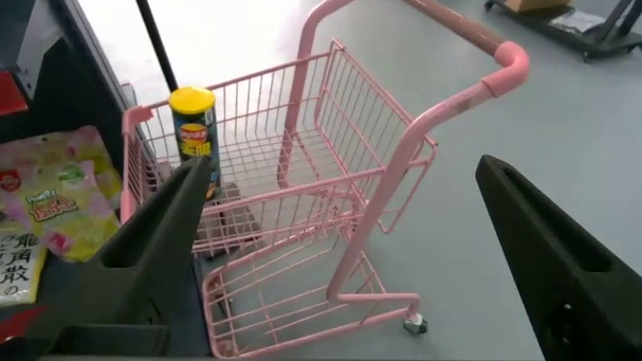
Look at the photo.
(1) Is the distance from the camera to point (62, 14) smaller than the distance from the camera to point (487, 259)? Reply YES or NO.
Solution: YES
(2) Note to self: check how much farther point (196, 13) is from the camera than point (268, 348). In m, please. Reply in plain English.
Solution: Close to 1.63 m.
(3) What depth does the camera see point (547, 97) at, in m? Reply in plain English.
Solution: 1.97 m or so.
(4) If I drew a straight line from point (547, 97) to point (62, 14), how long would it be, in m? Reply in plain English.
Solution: roughly 2.23 m
